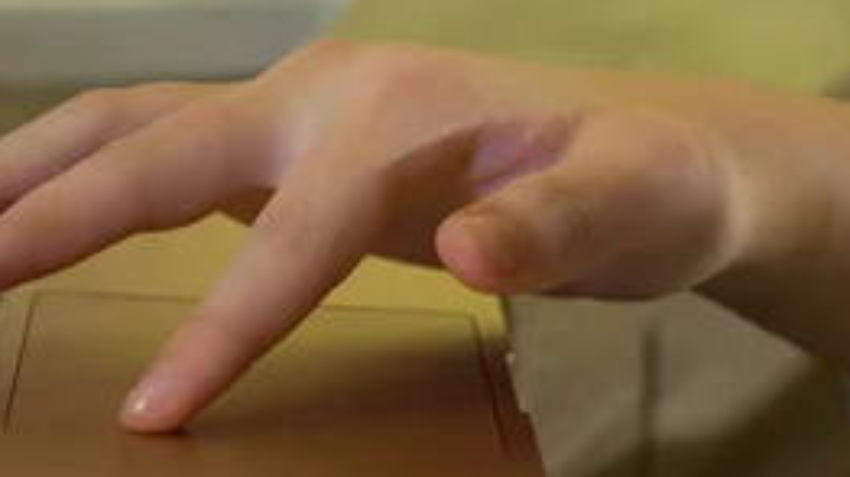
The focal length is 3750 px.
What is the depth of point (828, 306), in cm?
77.3
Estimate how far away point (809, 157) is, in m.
0.760
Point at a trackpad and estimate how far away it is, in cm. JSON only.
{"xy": [277, 391], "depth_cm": 67.3}
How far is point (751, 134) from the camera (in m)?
0.753
